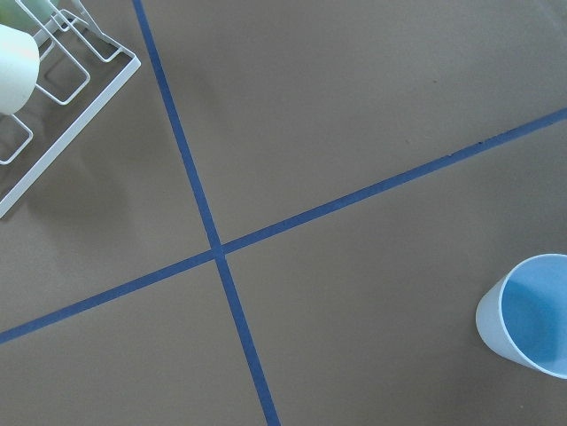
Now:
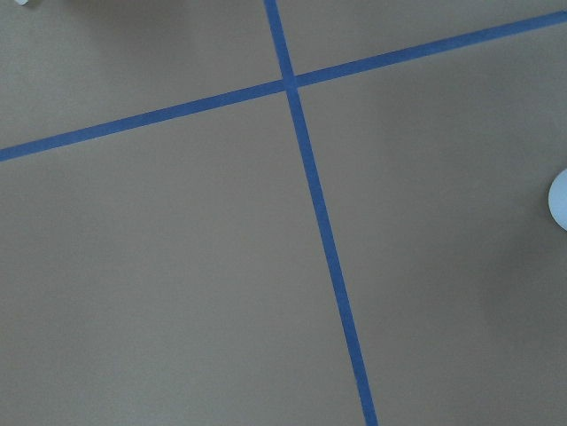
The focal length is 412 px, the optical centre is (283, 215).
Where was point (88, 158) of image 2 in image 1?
[42, 344]
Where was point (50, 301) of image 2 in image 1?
out of view
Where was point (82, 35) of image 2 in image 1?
[43, 237]
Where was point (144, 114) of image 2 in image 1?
[92, 297]
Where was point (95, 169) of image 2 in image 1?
[47, 354]
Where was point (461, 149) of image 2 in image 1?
[381, 289]
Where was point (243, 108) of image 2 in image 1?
[178, 280]
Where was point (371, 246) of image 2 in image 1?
[311, 399]
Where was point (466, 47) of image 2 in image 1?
[368, 199]
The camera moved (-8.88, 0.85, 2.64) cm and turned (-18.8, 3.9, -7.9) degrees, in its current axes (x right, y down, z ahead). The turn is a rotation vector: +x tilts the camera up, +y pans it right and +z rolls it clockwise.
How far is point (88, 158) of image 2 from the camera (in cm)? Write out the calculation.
Same point in image 1: (42, 344)
Lens distortion: small
Corrected for the turn = (42, 344) rotated by (18.8, -3.9, 7.9) degrees = (5, 172)
Shift in x = 5 - 88 = -83 px
Pixels from centre = 5 - 283 = -278 px
Depth = (focal length · move right - pixels from centre · move ahead) / shift = (412 · (-8.88) - (-278) · 2.64) / (-83) = (-3658.56 - (-733.92)) / (-83) = -2924.64 / (-83) = 35.2 cm
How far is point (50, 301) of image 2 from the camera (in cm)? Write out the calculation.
Same point in image 1: out of view, so can't triangulate
Depth by eye ≈ 35.1 cm
